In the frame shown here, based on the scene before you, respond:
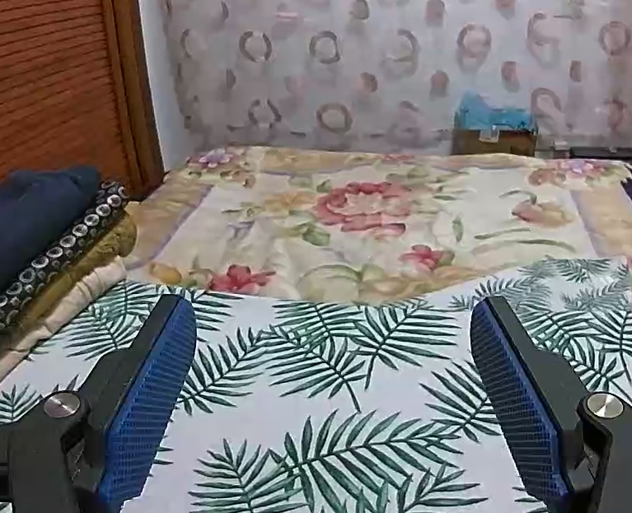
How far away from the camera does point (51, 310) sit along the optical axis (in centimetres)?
38.9

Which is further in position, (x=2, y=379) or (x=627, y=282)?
(x=627, y=282)

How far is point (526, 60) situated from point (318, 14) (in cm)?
85.9

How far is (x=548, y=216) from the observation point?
106.1cm

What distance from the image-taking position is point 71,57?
1.05 m

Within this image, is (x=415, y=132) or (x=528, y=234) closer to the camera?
(x=528, y=234)

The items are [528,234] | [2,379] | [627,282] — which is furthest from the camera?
[528,234]

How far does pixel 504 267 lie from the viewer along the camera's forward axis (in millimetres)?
904

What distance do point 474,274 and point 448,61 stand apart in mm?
1296

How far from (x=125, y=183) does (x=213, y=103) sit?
99.2 cm

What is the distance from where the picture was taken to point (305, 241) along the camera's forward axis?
105.8 centimetres

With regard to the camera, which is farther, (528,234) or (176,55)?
(176,55)

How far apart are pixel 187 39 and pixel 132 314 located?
1.97m

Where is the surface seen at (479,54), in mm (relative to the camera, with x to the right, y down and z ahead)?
(645, -780, 1843)

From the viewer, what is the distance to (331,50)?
196.6 cm

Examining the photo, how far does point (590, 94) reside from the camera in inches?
69.47

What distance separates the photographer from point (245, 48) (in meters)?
2.04

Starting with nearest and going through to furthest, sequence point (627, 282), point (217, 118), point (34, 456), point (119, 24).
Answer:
point (34, 456)
point (627, 282)
point (119, 24)
point (217, 118)

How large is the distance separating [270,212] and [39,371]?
34.66 inches

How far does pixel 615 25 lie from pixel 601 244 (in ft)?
4.09

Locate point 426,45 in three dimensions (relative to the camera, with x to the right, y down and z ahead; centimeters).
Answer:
(43.6, -82.2, 187.6)

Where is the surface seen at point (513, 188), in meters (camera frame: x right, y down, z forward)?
(0.489, -0.157, 1.203)

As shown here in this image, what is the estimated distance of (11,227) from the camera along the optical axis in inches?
14.36
